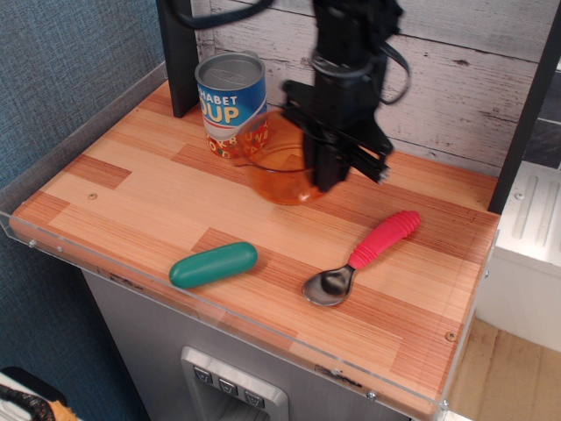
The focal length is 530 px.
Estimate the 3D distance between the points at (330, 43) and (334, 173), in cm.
9.7
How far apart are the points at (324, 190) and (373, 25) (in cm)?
13.7
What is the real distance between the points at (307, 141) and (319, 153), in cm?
1.8
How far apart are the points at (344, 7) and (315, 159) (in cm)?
12.1
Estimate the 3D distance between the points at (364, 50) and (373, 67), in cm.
2.1
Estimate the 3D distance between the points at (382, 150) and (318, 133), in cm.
5.7
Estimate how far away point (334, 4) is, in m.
0.32
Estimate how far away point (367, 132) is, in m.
0.36
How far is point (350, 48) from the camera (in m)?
0.32
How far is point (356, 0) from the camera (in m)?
0.33
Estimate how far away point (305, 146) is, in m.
0.40
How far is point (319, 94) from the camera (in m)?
0.36
